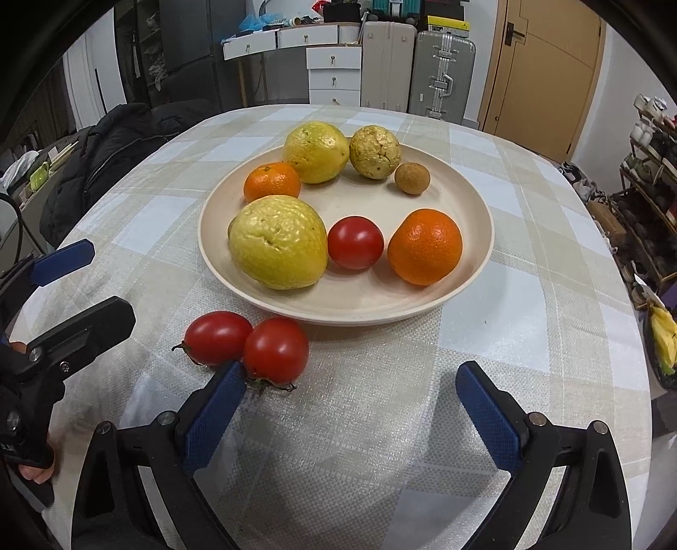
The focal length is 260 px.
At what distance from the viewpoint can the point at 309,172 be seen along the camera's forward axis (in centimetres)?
19.3

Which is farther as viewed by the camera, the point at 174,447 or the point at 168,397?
the point at 168,397

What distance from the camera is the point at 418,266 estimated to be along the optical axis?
0.435 feet

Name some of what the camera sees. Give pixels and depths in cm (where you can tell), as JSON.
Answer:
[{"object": "cream plate", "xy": [470, 203], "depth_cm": 18.2}, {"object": "black jacket", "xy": [106, 157]}]

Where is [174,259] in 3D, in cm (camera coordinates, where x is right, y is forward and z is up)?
(-13.6, 16.6, 2.6)

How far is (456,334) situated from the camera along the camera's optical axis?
138 mm

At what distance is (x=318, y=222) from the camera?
132 mm

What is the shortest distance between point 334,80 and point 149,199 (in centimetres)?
173.5

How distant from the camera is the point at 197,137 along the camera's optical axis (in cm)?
35.1

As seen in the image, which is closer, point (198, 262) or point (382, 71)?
point (198, 262)

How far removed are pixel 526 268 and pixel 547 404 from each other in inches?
4.22

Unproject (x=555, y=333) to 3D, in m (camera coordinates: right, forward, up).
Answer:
(0.142, 0.137, -0.028)

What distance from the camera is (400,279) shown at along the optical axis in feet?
0.513

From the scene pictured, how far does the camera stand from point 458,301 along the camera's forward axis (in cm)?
15.1

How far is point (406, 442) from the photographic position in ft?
0.342

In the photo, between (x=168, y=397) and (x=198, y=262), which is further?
(x=198, y=262)

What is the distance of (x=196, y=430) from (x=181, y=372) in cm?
7.3

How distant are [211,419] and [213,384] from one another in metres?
0.014
